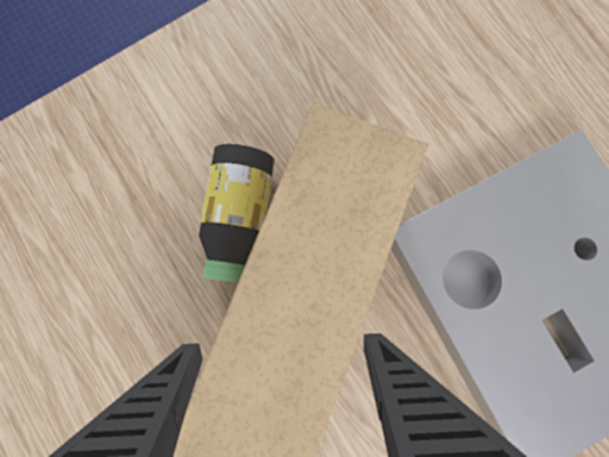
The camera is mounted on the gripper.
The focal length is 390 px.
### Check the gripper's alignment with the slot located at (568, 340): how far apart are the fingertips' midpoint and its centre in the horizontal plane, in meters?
0.192 meters

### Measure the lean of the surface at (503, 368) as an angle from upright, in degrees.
90°

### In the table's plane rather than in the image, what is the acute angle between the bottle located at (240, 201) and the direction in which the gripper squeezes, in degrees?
79°

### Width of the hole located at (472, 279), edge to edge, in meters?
0.043 meters

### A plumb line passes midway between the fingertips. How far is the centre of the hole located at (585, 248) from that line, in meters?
0.215 meters

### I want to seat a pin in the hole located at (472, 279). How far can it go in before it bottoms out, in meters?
0.020 meters

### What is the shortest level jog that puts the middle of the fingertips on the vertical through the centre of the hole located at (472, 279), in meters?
0.128 meters

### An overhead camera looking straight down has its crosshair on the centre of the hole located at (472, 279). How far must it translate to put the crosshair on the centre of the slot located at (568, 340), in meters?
0.078 meters

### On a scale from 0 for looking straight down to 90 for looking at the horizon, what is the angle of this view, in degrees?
8°

